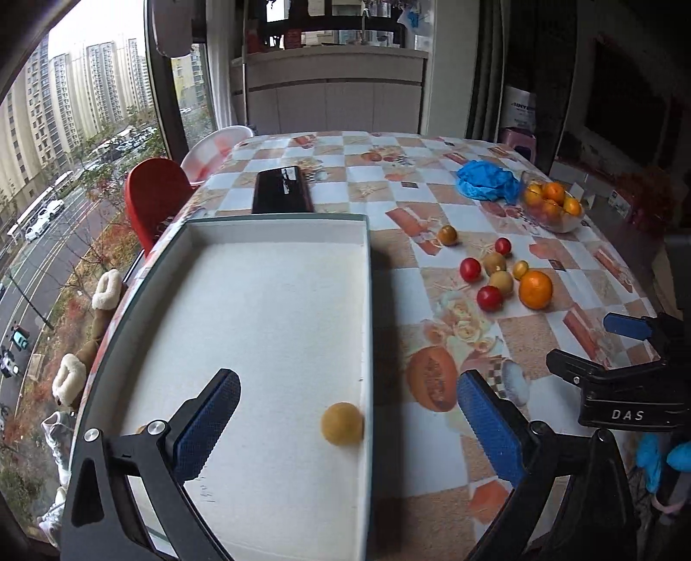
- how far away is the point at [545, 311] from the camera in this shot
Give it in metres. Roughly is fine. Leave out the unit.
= 0.22
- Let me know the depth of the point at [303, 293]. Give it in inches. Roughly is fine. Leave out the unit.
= 9
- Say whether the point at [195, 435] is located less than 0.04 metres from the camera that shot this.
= no
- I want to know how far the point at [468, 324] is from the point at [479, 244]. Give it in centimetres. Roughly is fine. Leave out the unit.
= 13
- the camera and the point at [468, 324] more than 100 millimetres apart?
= yes
